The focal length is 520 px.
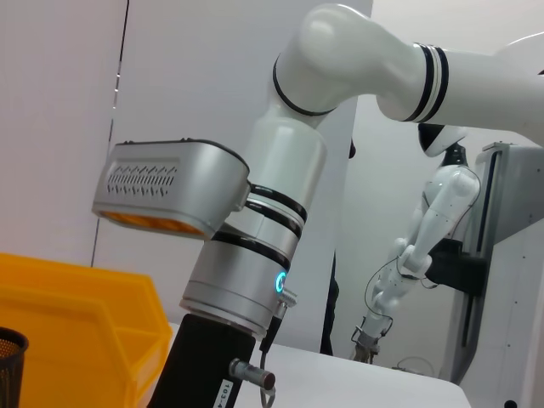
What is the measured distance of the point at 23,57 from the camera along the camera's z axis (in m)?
0.628

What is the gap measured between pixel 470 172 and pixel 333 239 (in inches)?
47.20

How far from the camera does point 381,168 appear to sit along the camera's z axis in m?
2.512

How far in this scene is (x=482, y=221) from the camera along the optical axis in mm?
1985

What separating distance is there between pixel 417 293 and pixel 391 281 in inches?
22.86

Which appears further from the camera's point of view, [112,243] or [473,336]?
[473,336]

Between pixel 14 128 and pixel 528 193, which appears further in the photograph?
pixel 528 193

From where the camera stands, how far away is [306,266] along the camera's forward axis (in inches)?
32.90

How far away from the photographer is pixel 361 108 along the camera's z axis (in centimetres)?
249.8

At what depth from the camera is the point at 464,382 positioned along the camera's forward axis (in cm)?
221.3

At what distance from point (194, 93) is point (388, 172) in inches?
71.04

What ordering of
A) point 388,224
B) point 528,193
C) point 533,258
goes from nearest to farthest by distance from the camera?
point 528,193, point 533,258, point 388,224

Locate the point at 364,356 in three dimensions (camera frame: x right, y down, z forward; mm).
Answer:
(384, 593, 2046)

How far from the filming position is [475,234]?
6.618 feet

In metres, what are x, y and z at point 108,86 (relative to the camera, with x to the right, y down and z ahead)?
(-0.255, -0.194, 0.842)

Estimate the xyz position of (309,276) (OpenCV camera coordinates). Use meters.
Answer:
(0.070, 0.114, 0.835)

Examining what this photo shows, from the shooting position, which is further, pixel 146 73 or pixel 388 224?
pixel 388 224

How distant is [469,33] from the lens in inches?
95.91

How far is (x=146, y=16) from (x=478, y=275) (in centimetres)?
162.0

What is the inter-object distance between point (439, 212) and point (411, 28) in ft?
3.443

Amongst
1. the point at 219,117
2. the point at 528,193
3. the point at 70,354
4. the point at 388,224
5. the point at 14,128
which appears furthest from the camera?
the point at 388,224

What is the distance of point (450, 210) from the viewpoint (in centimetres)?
183.7

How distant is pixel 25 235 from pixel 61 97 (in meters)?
0.195
